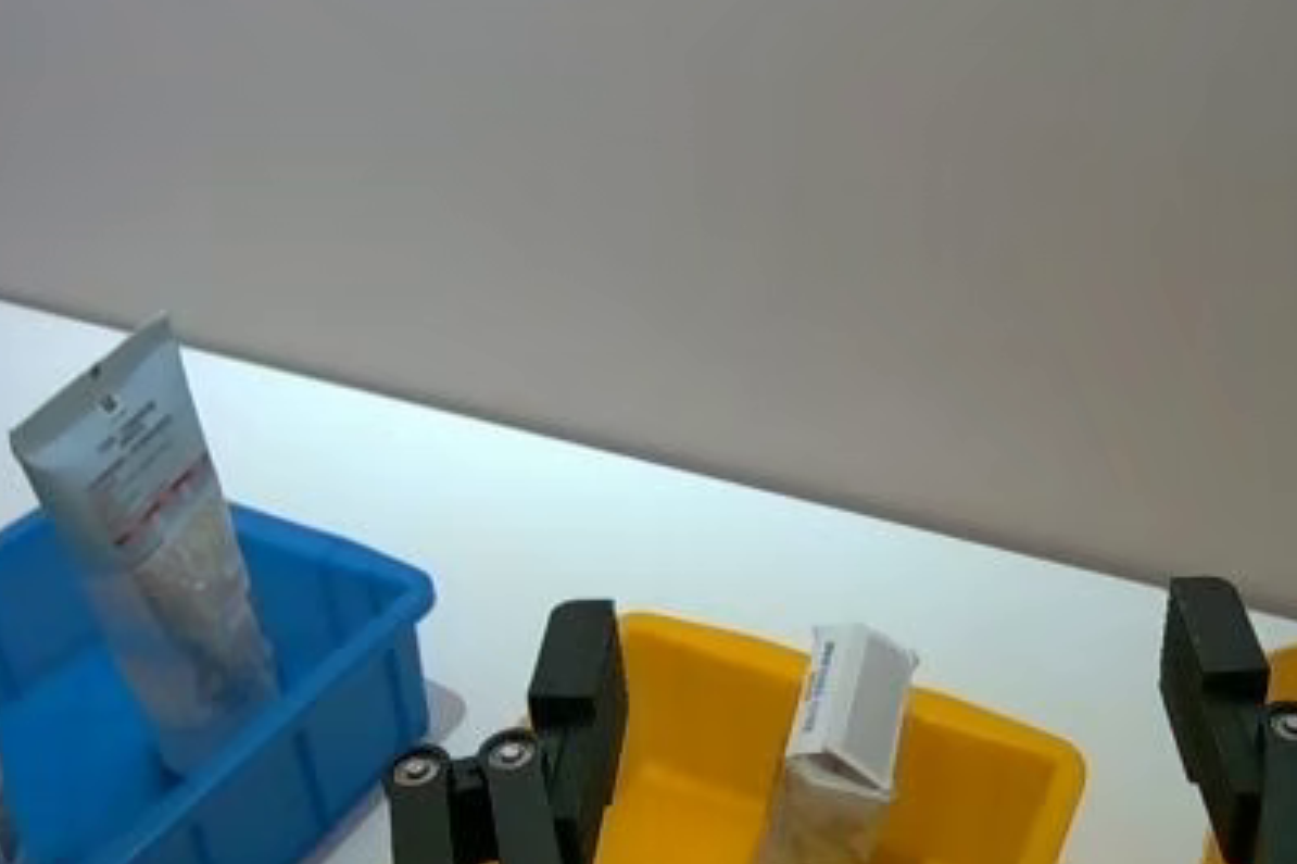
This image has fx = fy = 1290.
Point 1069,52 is 0.240 m above the table.
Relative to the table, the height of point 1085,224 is 0.170 m.
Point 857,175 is 0.174 m above the table.
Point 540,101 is 0.184 m above the table.
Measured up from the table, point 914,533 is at 0.000 m.
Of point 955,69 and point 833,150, point 955,69 is higher.
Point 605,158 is 0.161 m above the table.
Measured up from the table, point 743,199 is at 0.152 m.
